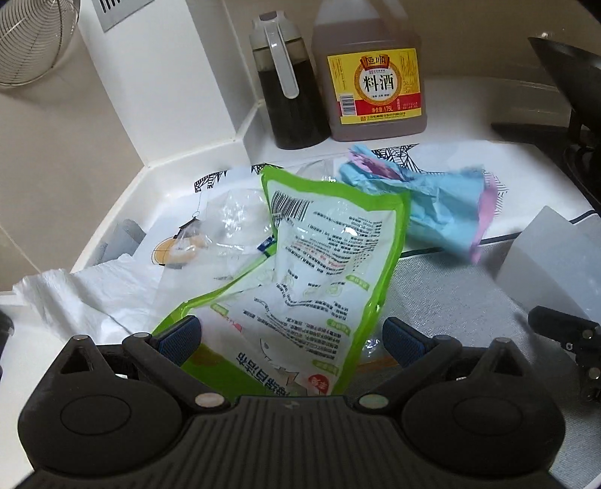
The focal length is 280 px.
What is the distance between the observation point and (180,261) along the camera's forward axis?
261mm

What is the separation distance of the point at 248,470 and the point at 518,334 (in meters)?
0.177

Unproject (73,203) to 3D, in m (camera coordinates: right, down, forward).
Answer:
(-0.233, -0.051, 0.226)

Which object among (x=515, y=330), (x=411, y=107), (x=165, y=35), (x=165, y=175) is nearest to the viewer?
(x=515, y=330)

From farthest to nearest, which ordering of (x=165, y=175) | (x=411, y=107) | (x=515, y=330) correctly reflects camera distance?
(x=165, y=175), (x=411, y=107), (x=515, y=330)

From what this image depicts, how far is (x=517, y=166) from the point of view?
217mm

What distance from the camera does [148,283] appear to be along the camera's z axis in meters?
0.242

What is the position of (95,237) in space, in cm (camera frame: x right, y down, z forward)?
(-21.7, -1.5, 25.3)

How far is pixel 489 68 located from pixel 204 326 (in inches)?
22.23

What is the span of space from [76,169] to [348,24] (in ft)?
1.147

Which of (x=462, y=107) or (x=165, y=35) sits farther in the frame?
(x=462, y=107)

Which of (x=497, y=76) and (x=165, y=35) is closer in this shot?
(x=165, y=35)

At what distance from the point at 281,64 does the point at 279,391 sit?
321mm

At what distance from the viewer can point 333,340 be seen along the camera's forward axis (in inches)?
5.36

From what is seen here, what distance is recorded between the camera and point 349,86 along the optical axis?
29.9 centimetres

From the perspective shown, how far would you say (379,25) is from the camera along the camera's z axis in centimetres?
23.9

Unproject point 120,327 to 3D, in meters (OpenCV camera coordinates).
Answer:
(-0.126, 0.055, 0.171)

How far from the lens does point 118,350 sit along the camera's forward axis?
8.4cm

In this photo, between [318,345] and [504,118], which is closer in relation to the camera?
[318,345]

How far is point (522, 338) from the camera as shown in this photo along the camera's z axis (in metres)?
0.127

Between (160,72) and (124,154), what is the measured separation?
0.120 m

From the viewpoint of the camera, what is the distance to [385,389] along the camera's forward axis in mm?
64

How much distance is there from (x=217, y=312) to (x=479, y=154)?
0.294 m
